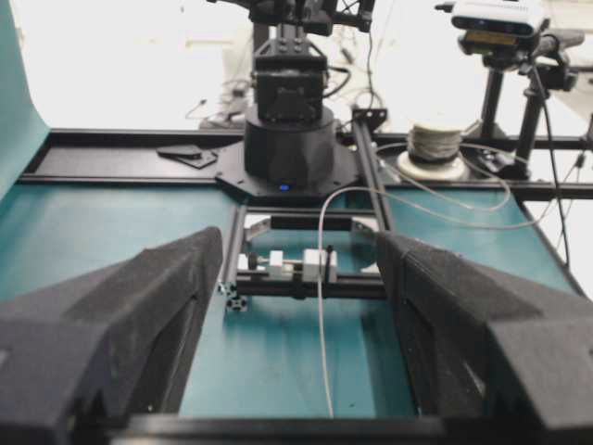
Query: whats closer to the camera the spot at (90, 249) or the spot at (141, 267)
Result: The spot at (141, 267).
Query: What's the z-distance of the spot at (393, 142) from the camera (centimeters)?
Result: 93.8 cm.
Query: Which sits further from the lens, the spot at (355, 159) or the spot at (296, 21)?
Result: The spot at (355, 159).
